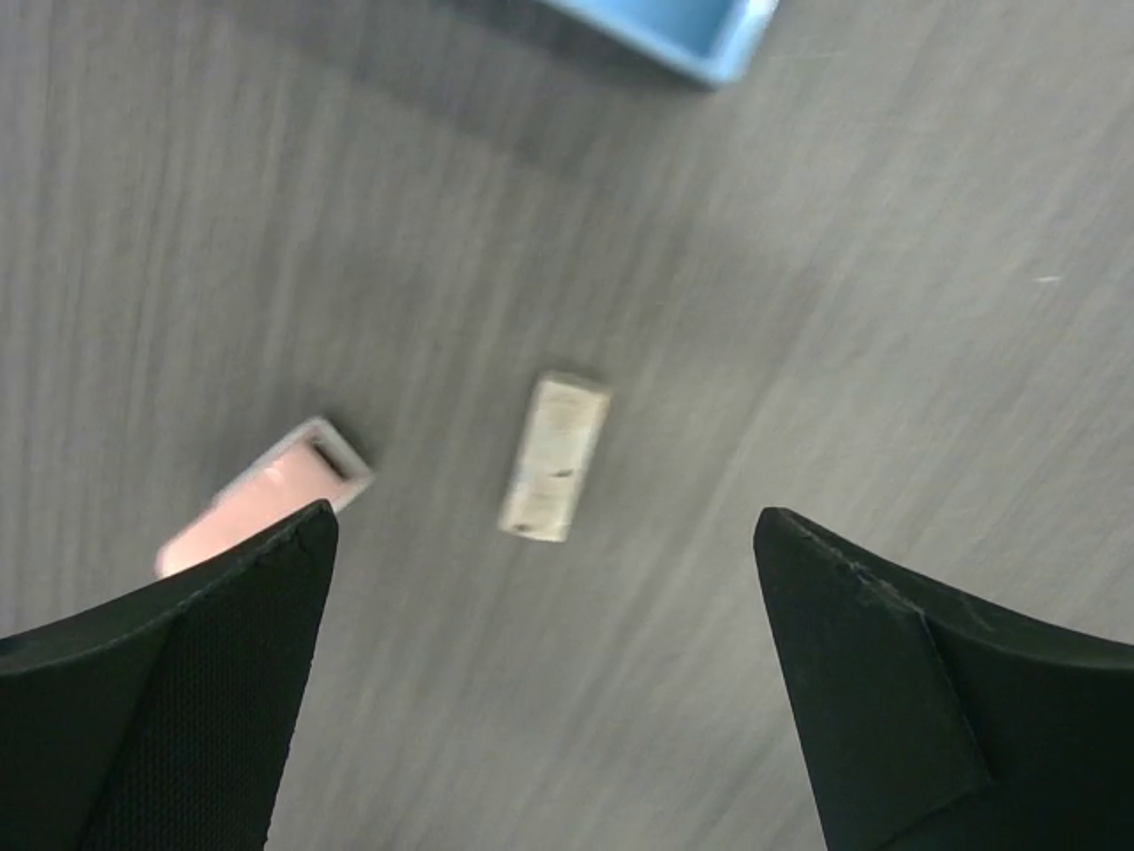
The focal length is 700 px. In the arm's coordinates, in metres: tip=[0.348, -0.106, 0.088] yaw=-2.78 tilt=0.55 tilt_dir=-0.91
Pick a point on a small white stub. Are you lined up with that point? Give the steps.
Small white stub: at (569, 406)
Spot straight below the gripper: (593, 416)
Offset right in the picture ≈ -0.007 m
Offset up in the picture ≈ 0.003 m
Picture right, in the arm's axes = (cos(yaw), sin(yaw)) = (cos(-2.78), sin(-2.78)) = (-0.935, -0.354)
Picture up, in the arm's axes = (-sin(yaw), cos(yaw)) = (0.354, -0.935)
Move = offset right × picture right + offset up × picture up = -0.007 × (-0.935, -0.354) + 0.003 × (0.354, -0.935) = (0.008, 0.000) m
Goal = tip + move = (0.348, -0.106) + (0.008, 0.000) = (0.356, -0.106) m
Distance to move = √(0.008² + 0.000²) = 0.008 m
Lined up (within 0.02 m)? 0.008 < 0.02, so yes
